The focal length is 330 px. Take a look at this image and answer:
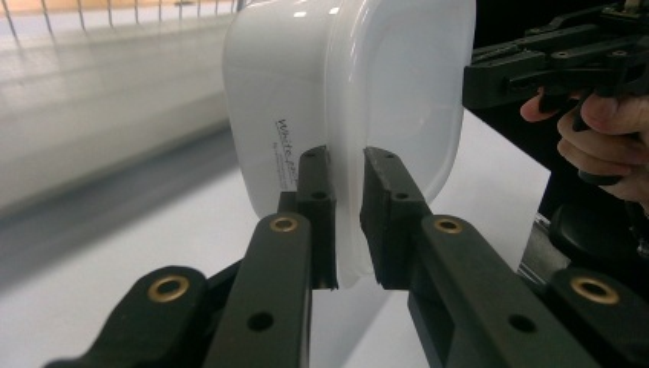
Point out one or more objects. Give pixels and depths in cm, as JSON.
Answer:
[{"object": "tub", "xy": [348, 131], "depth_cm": 11.2}]

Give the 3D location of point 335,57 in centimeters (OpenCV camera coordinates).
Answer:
(0.4, -4.0, 10.4)

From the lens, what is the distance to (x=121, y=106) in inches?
10.56

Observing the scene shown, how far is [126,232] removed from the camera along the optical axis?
0.731 feet

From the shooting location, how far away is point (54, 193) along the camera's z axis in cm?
21.4

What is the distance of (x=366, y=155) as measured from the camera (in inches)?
4.27

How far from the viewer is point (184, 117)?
0.286 metres

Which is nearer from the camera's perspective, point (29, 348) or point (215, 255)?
point (29, 348)

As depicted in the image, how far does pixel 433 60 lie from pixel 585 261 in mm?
355

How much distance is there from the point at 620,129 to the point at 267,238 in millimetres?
211

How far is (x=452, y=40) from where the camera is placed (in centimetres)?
16.8

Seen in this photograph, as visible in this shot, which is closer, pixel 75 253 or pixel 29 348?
pixel 29 348

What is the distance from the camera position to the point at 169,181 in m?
0.259

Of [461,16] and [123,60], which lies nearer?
[461,16]

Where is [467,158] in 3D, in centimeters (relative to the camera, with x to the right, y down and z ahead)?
(19.2, -3.3, 43.8)

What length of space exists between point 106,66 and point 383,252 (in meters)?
0.312

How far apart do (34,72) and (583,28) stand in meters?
0.382

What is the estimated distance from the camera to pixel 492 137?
498mm
